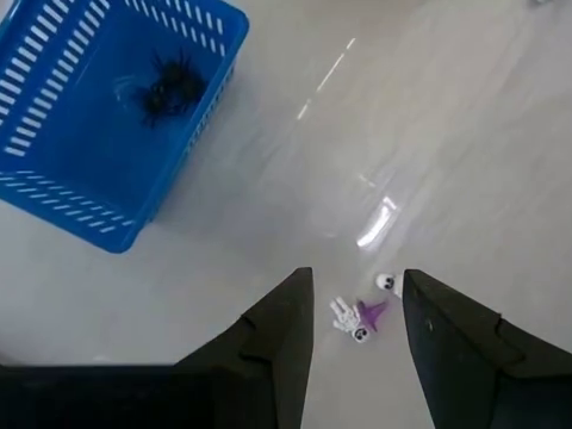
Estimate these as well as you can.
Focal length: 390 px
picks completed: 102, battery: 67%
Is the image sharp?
No, it's somewhat blurry.

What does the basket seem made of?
Blue plastic

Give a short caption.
Gripper above small skeleton trinkets

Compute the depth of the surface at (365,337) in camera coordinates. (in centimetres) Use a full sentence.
The camera is separated from the surface at (365,337) by 26.4 centimetres.

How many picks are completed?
102 picks have been completed.

